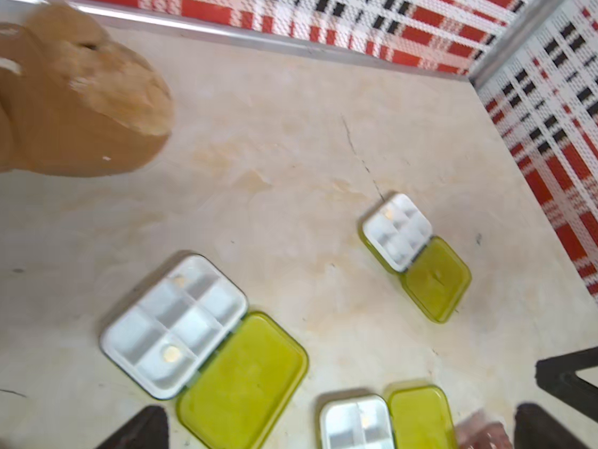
left or right the green lid at column 232, row 404: left
the green lid at column 232, row 404 distance along gripper axis (m): 0.128
